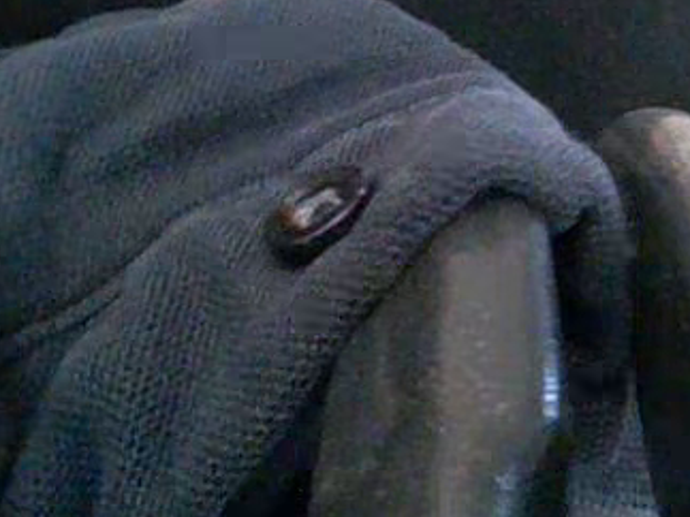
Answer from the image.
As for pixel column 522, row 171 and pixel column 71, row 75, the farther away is pixel column 71, row 75.
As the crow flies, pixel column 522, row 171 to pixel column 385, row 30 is 44 mm.
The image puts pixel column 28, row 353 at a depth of 89 mm.
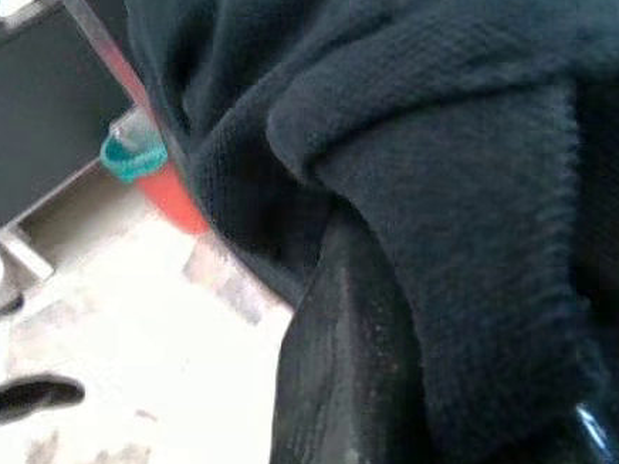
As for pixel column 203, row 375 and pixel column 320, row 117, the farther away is pixel column 203, row 375.
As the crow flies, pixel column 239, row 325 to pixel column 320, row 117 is 963 mm.
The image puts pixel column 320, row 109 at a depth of 63 mm.
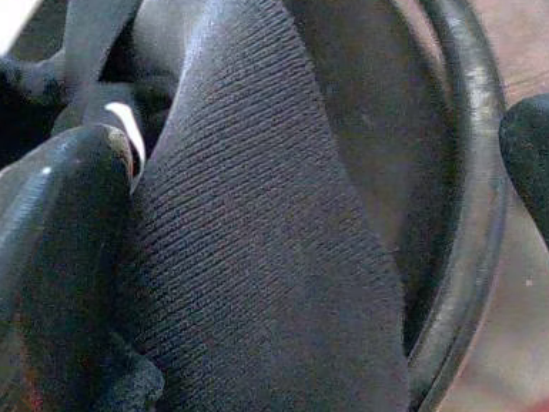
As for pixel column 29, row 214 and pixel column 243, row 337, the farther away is pixel column 243, row 337.
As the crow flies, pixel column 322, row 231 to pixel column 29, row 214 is 49 mm.
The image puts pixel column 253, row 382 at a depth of 92 mm.
